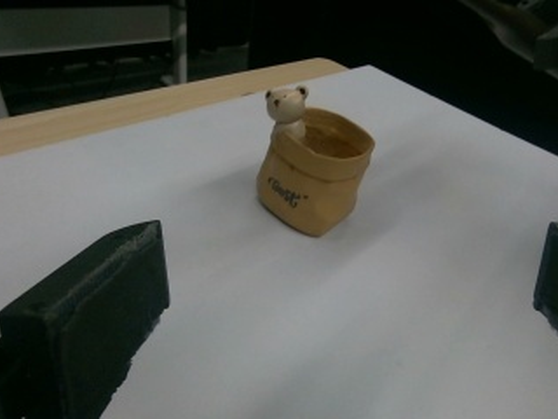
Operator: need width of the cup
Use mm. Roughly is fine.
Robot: Around 74 millimeters across.
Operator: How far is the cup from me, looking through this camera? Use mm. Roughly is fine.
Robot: Maybe 272 millimeters.
